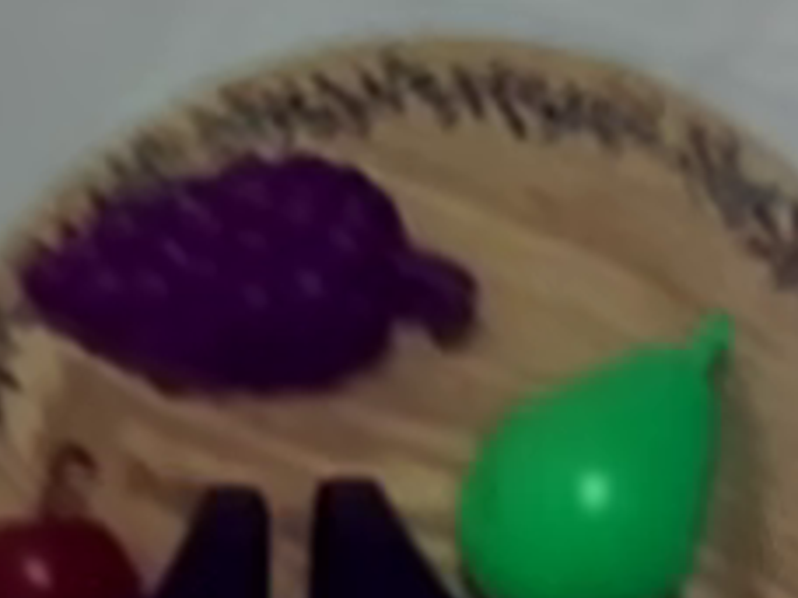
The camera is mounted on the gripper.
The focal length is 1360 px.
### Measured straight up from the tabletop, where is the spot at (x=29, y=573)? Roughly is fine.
0.05 m

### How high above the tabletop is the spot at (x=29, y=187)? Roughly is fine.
0.00 m

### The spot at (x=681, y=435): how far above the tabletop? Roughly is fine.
0.05 m

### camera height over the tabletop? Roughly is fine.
0.38 m

